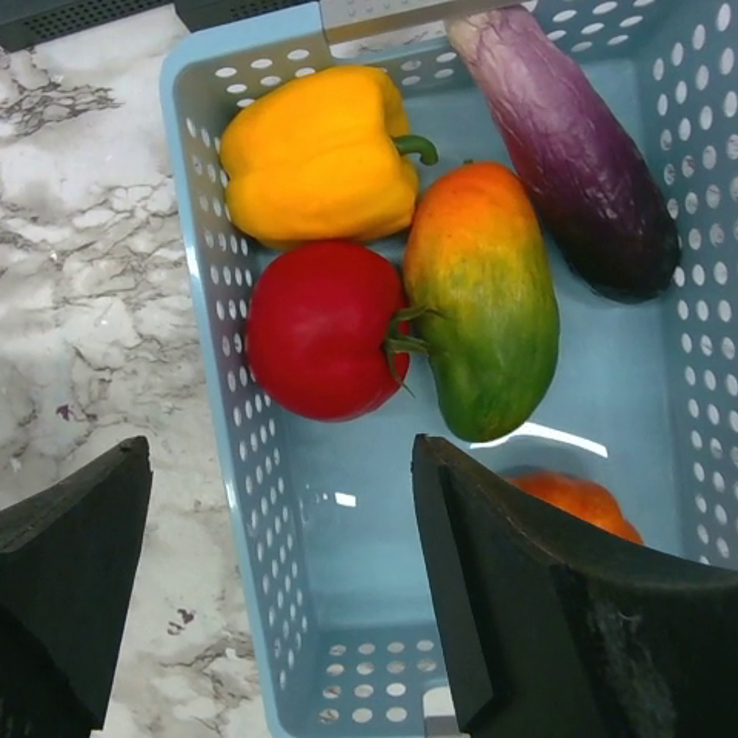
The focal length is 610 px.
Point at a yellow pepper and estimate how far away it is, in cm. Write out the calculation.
Pixel: (314, 165)
Edge pixels: (228, 172), (427, 142)
Size in pixels = √((427 - 228)² + (172 - 142)²) = 201 px
True size ≈ 8.6 cm
Depth = focal length × true size / size in pixels = 610 × 8.6 / 201 = 26.1 cm
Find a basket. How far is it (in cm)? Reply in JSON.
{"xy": [666, 406], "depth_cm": 29.0}
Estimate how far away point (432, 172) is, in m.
0.296
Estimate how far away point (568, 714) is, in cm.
6.8
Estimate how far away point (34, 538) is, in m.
0.086
